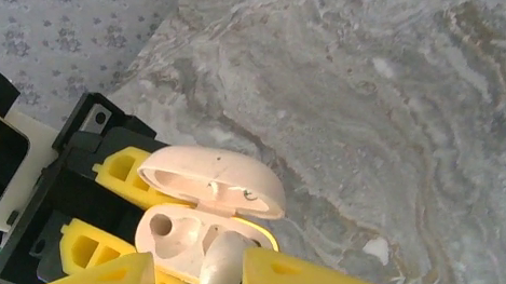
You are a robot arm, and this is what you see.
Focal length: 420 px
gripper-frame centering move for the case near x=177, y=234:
left 0.7 cm and down 3.1 cm
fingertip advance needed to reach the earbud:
2.5 cm
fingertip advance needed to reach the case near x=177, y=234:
4.6 cm
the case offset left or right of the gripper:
left 0.7 cm
